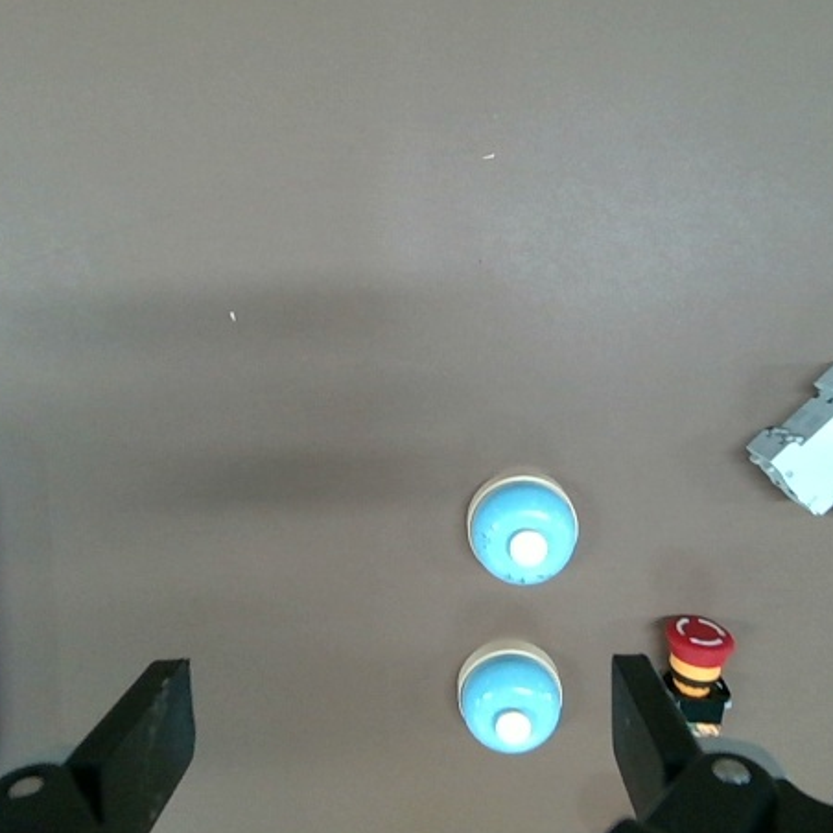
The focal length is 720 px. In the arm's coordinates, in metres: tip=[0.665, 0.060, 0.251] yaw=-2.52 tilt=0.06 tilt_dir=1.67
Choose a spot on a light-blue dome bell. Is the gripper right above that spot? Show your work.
Light-blue dome bell: pixel (524, 526)
Spot straight below the gripper: (439, 439)
Error right in the picture: about 0.047 m
Error up in the picture: about -0.042 m
Picture right, in the arm's axes = (cos(yaw), sin(yaw)) = (cos(-2.52), sin(-2.52)) = (-0.813, -0.582)
Picture up, in the arm's axes = (-sin(yaw), cos(yaw)) = (0.582, -0.813)
Move = error right * picture right + error up * picture up = 0.047 * (-0.813, -0.582) + (-0.042) * (0.582, -0.813) = (-0.063, 0.007) m
Target = tip + move = (0.665, 0.060) + (-0.063, 0.007) = (0.602, 0.067) m
Distance to move = sqrt((-0.063)^2 + 0.007^2) = 0.063 m
Lined up (within 0.02 m)? 0.063 >= 0.02, so no
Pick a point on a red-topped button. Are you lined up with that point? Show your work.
Red-topped button: pixel (699, 642)
Spot straight below the gripper: (439, 439)
Error right in the picture: about 0.149 m
Error up in the picture: about -0.115 m
Picture right, in the arm's axes = (cos(yaw), sin(yaw)) = (cos(-2.52), sin(-2.52)) = (-0.813, -0.582)
Picture up, in the arm's axes = (-sin(yaw), cos(yaw)) = (0.582, -0.813)
Move = error right * picture right + error up * picture up = 0.149 * (-0.813, -0.582) + (-0.115) * (0.582, -0.813) = (-0.188, 0.007) m
Target = tip + move = (0.665, 0.060) + (-0.188, 0.007) = (0.477, 0.067) m
Distance to move = sqrt((-0.188)^2 + 0.007^2) = 0.188 m
Lined up (within 0.02 m)? 0.188 >= 0.02, so no
